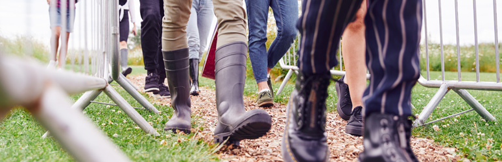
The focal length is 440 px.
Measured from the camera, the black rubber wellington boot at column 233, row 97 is 6 feet away.
